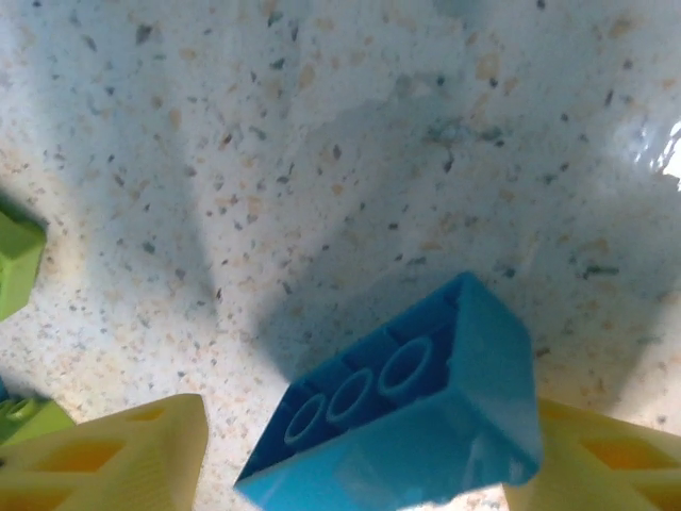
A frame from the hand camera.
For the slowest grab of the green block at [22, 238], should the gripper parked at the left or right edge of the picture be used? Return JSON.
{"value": "right"}
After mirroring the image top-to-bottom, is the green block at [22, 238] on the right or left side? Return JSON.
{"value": "left"}
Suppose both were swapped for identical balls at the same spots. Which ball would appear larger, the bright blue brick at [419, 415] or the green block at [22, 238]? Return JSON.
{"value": "the bright blue brick"}
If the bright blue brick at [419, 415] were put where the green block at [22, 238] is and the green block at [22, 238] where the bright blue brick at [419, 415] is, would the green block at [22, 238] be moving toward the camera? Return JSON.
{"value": "yes"}
